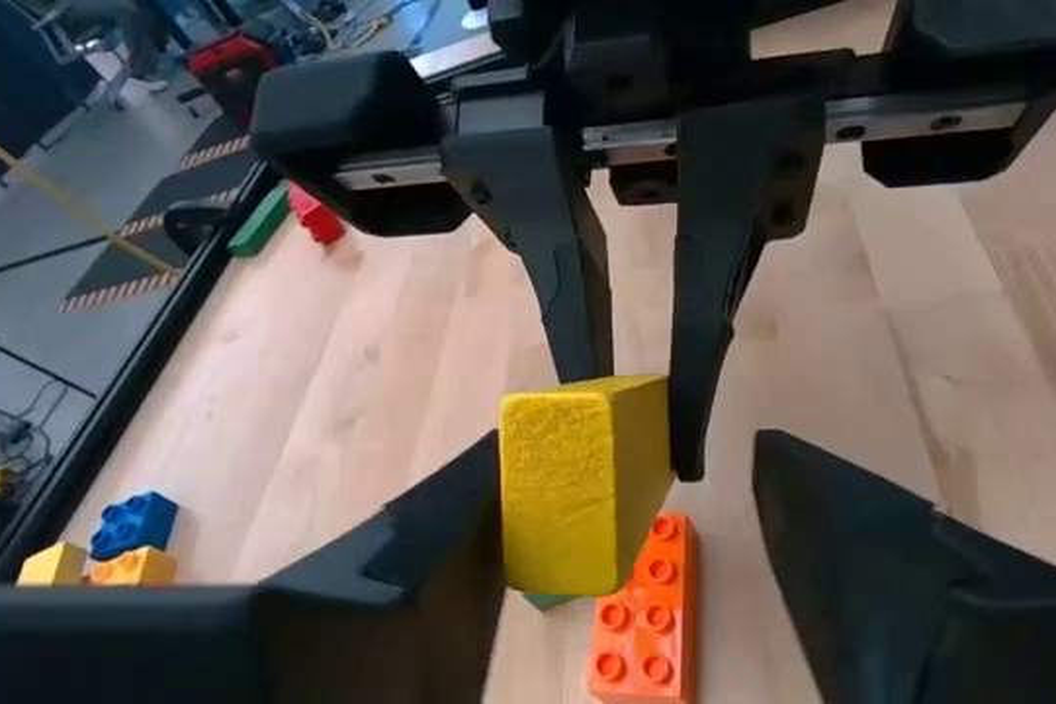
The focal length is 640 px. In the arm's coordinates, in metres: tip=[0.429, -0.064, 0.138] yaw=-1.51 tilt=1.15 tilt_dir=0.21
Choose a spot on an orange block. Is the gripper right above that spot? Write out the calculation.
Orange block: pixel (642, 658)
Where the gripper would land: (634, 468)
Error right in the image ≈ -0.029 m
Error up in the image ≈ 0.011 m, after correcting for the viewing angle (in raw pixels, the point is below the landing spot)
Image right, in the arm's axes = (cos(yaw), sin(yaw)) = (cos(-1.51), sin(-1.51)) = (0.061, -0.998)
Image up, in the arm's axes = (-sin(yaw), cos(yaw)) = (0.998, 0.061)
Move = error right * image right + error up * image up = -0.029 * (0.061, -0.998) + 0.011 * (0.998, 0.061) = (0.009, 0.030) m
Goal = tip + move = (0.429, -0.064) + (0.009, 0.030) = (0.438, -0.034) m
Length of the move = sqrt(0.009^2 + 0.030^2) = 0.031 m
Lined up (within 0.02 m)? 0.031 >= 0.02, so no
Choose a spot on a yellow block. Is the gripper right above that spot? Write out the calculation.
Yellow block: pixel (55, 566)
Where the gripper would land: (634, 468)
Error right in the image ≈ -0.325 m
Error up in the image ≈ 0.082 m, after correcting for the viewing angle (in raw pixels, the point is below the landing spot)
Image right, in the arm's axes = (cos(yaw), sin(yaw)) = (cos(-1.51), sin(-1.51)) = (0.061, -0.998)
Image up, in the arm's axes = (-sin(yaw), cos(yaw)) = (0.998, 0.061)
Move = error right * image right + error up * image up = -0.325 * (0.061, -0.998) + 0.082 * (0.998, 0.061) = (0.062, 0.329) m
Goal = tip + move = (0.429, -0.064) + (0.062, 0.329) = (0.491, 0.265) m
Length of the move = sqrt(0.062^2 + 0.329^2) = 0.335 m
Lined up (within 0.02 m)? 0.335 >= 0.02, so no
